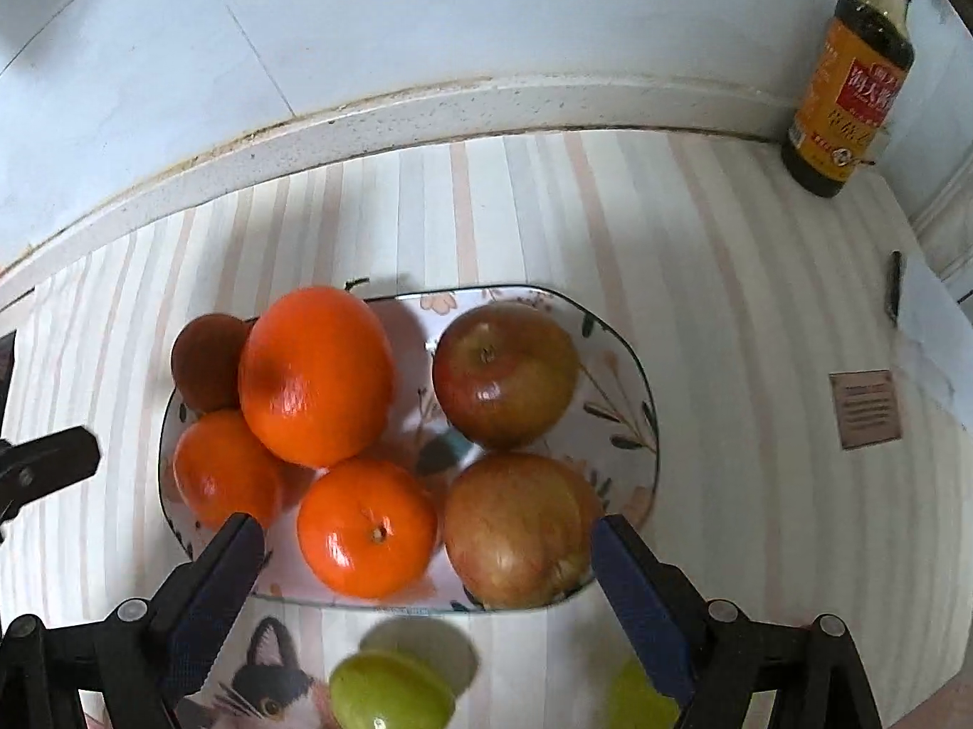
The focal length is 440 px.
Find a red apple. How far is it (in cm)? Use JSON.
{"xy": [504, 373], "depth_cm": 17.1}
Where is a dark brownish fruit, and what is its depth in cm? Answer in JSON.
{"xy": [208, 363], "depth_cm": 20.8}
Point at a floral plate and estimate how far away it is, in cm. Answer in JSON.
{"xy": [635, 370], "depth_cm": 19.4}
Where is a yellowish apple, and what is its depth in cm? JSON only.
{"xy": [514, 530], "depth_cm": 14.9}
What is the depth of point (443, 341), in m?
0.188
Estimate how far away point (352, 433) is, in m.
0.188
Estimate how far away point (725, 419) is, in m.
0.204
